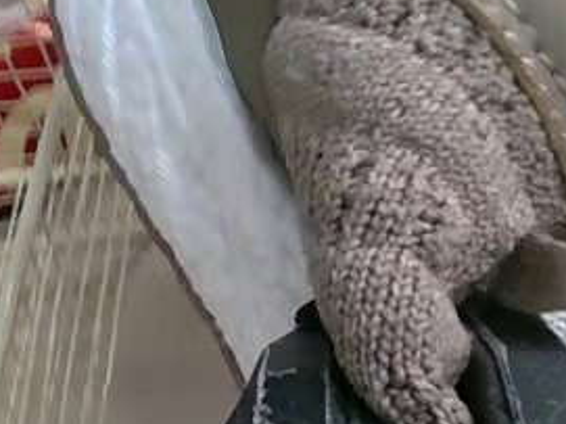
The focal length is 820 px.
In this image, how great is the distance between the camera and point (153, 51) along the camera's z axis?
12.0 centimetres

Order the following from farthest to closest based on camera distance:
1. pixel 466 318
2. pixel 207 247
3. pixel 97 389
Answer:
pixel 97 389 > pixel 207 247 > pixel 466 318

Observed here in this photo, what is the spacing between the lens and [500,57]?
8.4 cm

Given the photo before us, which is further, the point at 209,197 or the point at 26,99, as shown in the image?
the point at 26,99

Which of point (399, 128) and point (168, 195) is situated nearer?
point (399, 128)

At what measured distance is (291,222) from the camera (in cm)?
10.3

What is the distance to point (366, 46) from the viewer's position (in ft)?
0.273

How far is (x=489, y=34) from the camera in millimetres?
83

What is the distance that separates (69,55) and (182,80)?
22 mm

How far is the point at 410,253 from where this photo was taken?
0.240 feet

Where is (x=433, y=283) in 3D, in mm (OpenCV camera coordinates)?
(14, 6, 73)

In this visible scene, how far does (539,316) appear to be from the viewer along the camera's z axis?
79 millimetres

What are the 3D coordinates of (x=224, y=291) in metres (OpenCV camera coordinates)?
(-0.008, 0.011, 0.111)

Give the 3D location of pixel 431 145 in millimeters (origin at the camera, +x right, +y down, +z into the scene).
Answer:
(14, -6, 78)

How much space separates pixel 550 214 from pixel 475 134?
1.3 centimetres

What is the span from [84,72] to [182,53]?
18 millimetres

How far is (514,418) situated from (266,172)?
5.2cm

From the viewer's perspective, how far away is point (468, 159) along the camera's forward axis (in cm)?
7.8

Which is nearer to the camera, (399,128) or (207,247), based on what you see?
(399,128)

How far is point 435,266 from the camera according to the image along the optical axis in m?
0.074

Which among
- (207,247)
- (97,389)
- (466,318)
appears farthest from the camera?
(97,389)
